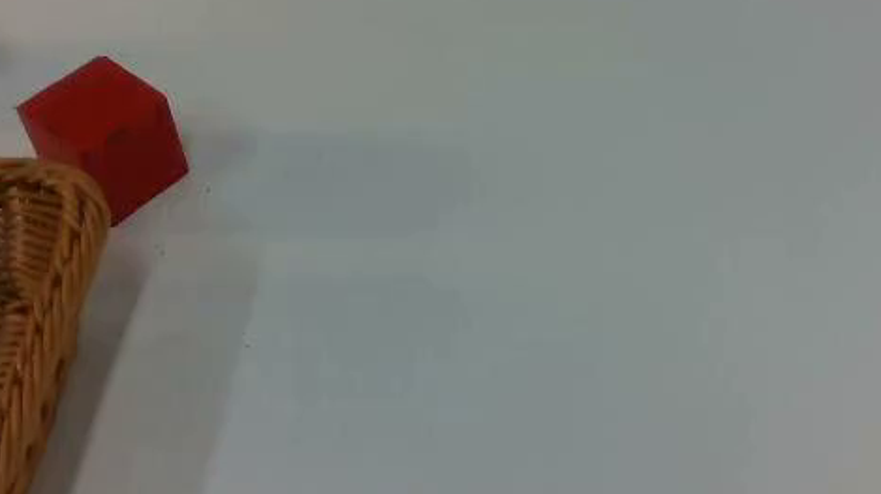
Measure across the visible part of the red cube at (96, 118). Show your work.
Physical size: about 6.7 cm
Opposite edges: (64, 76), (154, 196)
Size in pixels = sqrt((154 - 64)^2 + (196 - 76)^2) = 150 px
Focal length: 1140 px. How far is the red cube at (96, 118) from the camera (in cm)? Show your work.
Distance from the camera = focal length * physical size / size in pixels = 1140 * 6.7 / 150 = 50.9 cm
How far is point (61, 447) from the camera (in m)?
0.46
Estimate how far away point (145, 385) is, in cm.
47.6
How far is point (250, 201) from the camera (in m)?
0.54
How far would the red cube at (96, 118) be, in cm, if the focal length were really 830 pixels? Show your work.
Distance from the camera = focal length * physical size / size in pixels = 830 * 6.7 / 150 = 37.1 cm
